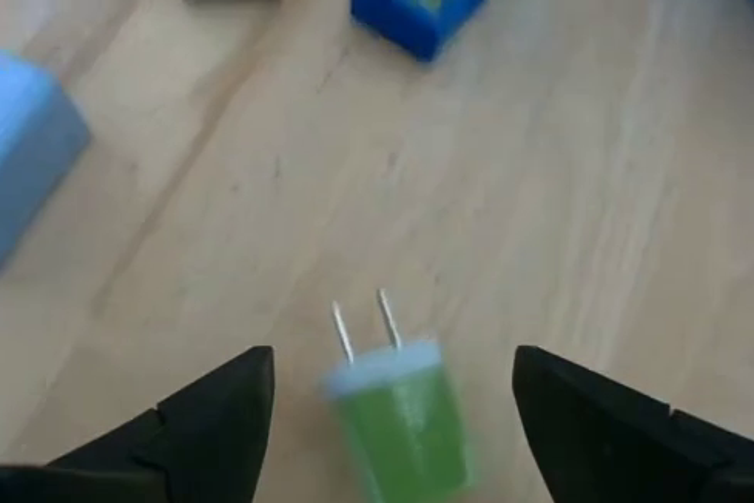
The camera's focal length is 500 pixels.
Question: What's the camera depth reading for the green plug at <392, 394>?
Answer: ~115 millimetres

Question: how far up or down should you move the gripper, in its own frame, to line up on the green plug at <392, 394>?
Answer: 9 millimetres down

